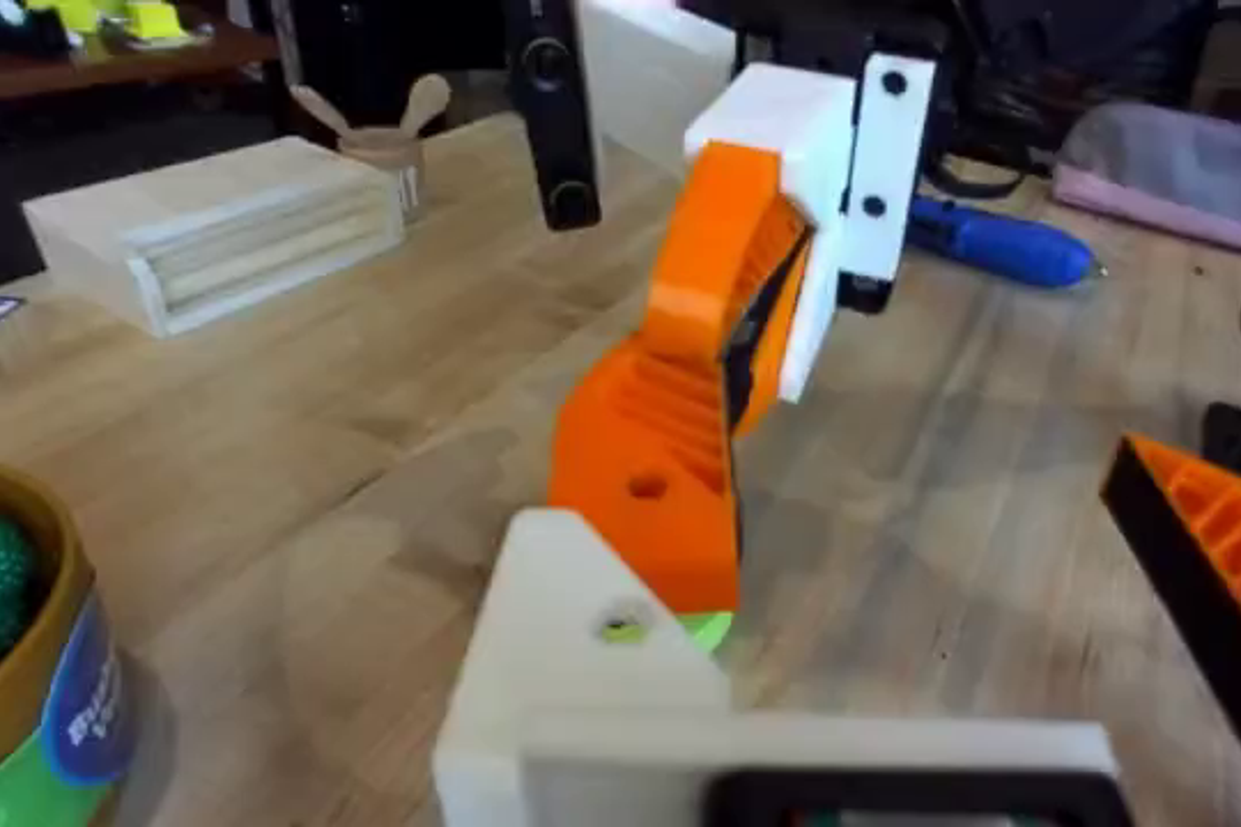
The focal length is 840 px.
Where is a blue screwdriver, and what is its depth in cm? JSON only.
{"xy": [1019, 249], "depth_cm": 66.8}
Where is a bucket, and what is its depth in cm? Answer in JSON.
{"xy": [65, 720], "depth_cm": 23.2}
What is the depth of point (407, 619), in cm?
35.5
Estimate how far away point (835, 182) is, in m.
0.245
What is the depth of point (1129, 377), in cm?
58.0
